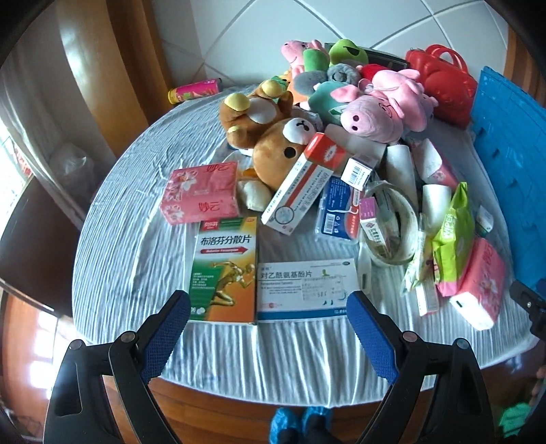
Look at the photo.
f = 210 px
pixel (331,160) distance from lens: 23.6 cm.
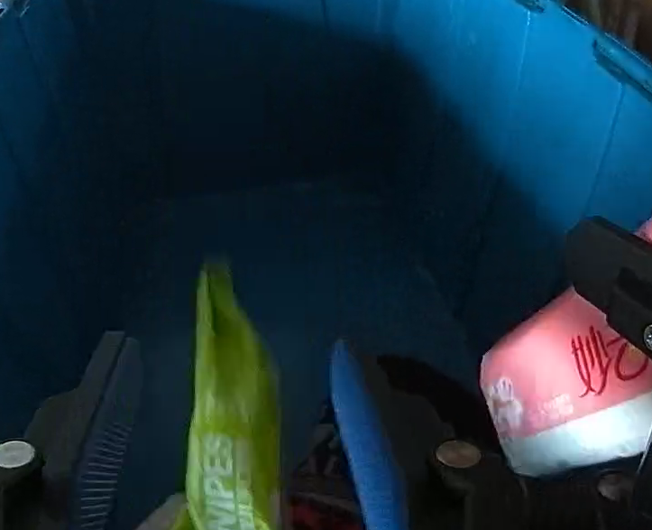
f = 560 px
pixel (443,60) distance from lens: 47.4 cm.
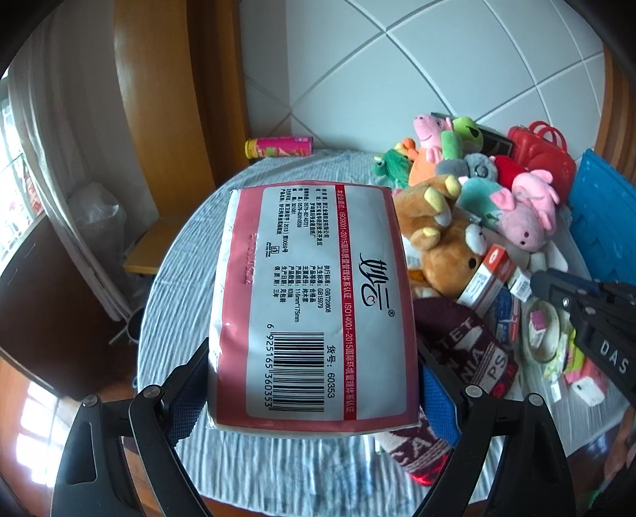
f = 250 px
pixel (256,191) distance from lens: 11.1 cm.
